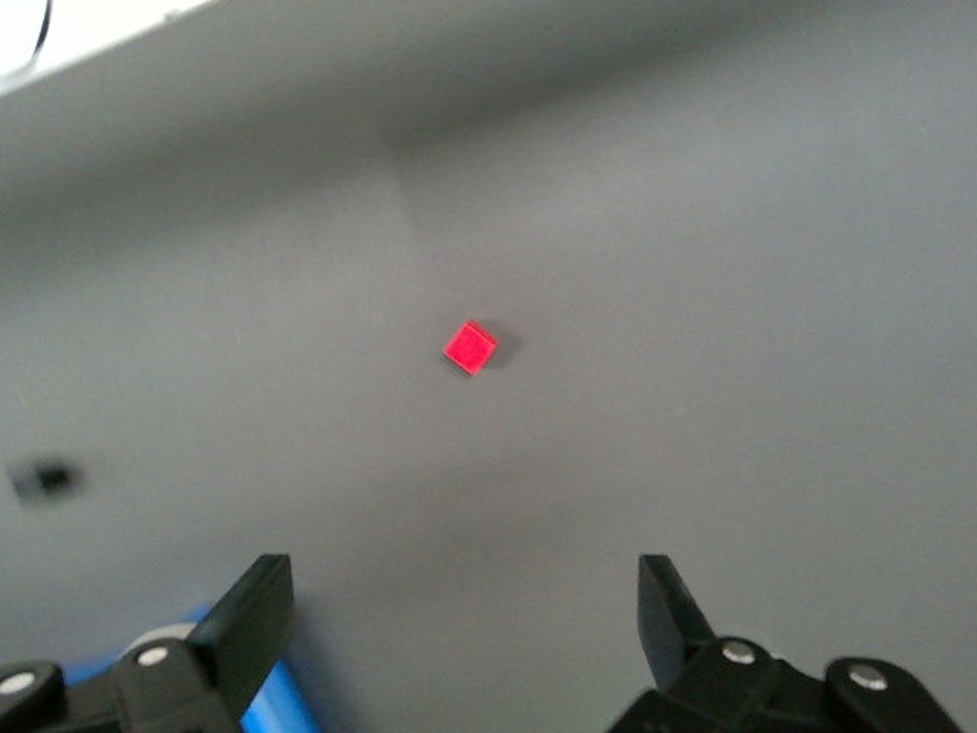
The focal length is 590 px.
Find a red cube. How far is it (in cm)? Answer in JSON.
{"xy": [469, 350], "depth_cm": 58.4}
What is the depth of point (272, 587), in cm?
14.0
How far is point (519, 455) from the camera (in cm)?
61.4
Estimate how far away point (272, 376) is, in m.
0.620
